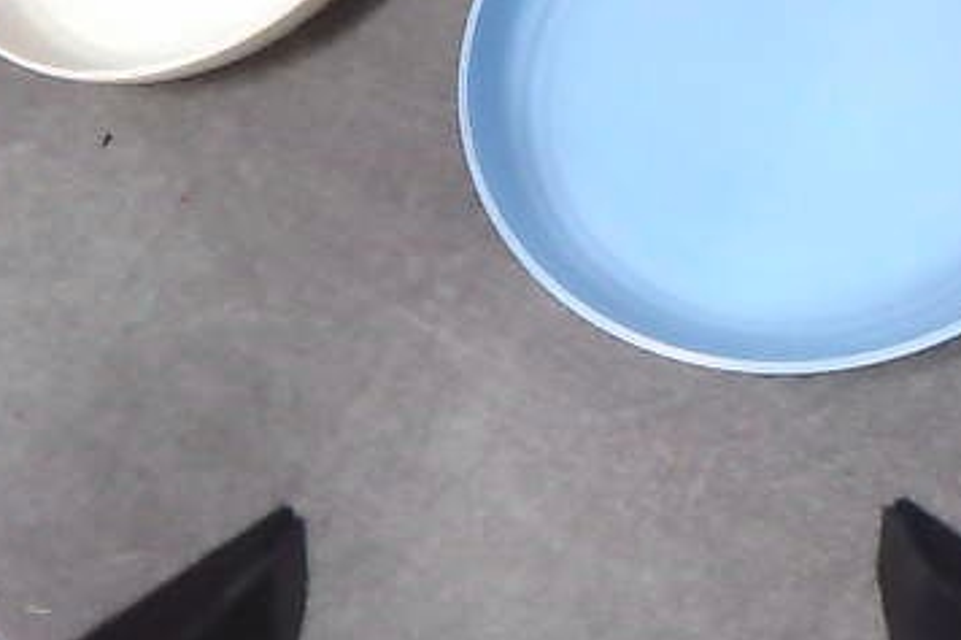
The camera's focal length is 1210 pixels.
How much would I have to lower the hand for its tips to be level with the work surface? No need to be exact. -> 21 cm
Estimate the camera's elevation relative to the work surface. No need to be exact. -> 33 cm
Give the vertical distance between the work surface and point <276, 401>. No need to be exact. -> 0 cm
